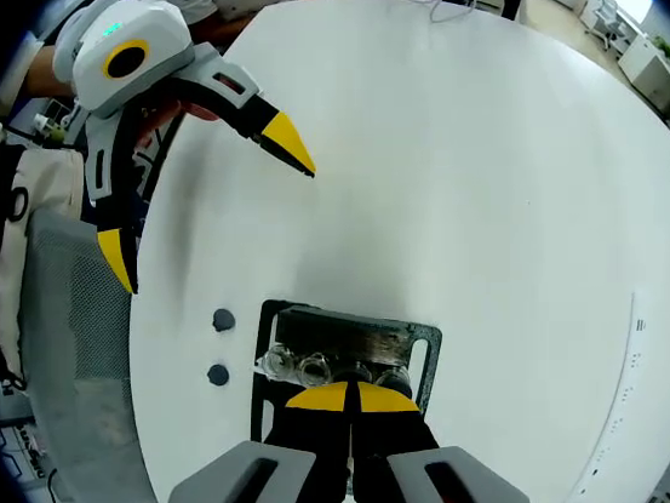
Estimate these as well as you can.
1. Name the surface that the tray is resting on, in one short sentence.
It is resting on a white tabletop.
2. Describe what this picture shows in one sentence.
Two grippers with yellow-and-black fingertips are over a white table, one of them at a dark tray holding small clear glass items, with two small dark round objects beside it.
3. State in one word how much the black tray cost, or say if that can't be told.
Unknown
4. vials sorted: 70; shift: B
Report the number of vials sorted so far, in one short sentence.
70 vials have been sorted so far.
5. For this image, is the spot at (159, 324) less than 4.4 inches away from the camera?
No.
